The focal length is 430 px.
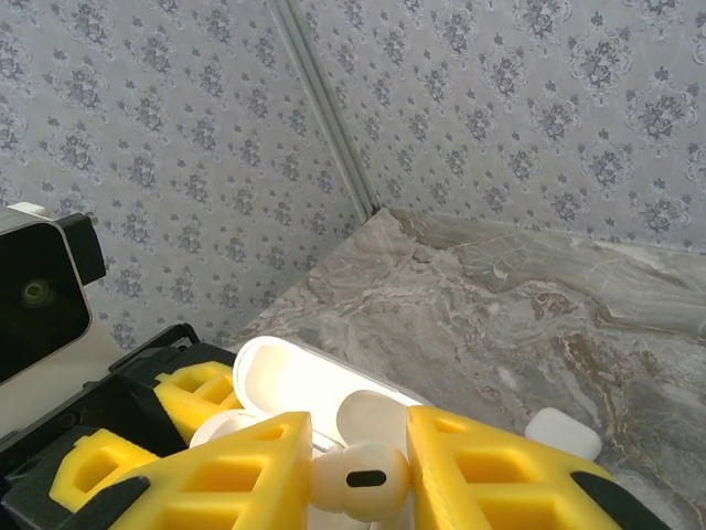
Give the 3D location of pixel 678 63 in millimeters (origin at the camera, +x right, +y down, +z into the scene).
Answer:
(321, -199, 423)

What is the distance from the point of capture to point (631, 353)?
43.9 centimetres

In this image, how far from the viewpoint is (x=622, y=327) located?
1.531ft

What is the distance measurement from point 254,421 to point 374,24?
676mm

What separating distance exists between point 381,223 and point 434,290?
0.838ft

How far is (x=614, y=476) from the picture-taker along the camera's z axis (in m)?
0.359

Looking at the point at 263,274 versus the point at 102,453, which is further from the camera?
the point at 263,274

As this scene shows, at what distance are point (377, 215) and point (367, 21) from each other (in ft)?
1.166

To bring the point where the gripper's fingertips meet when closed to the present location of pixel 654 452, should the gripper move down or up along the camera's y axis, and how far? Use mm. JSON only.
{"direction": "down", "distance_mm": 123}

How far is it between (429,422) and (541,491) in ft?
0.085

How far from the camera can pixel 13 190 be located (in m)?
0.556

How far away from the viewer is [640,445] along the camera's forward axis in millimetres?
370

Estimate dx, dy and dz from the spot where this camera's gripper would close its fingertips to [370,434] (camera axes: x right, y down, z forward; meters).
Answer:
(0.002, 0.004, 0.007)

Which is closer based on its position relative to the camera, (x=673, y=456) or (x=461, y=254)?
(x=673, y=456)

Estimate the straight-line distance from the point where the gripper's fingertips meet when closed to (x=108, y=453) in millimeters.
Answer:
69

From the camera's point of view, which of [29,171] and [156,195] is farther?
[156,195]

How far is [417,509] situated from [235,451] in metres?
0.038

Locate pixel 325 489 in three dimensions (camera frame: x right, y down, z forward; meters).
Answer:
(-0.006, 0.046, 0.088)

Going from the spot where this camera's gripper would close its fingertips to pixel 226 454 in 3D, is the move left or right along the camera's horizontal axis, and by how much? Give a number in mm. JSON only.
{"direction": "left", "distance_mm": 22}

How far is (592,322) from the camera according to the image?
486 millimetres

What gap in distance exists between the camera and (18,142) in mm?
550

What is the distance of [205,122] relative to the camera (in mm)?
698

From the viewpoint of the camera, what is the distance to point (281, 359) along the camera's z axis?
11.2cm

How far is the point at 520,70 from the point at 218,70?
1.515 feet

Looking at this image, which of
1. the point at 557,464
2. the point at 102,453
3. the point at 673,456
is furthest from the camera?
the point at 673,456

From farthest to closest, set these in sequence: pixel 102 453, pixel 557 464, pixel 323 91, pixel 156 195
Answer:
1. pixel 323 91
2. pixel 156 195
3. pixel 102 453
4. pixel 557 464

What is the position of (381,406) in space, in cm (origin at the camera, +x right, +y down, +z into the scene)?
(0.6, 3.3, 10.1)
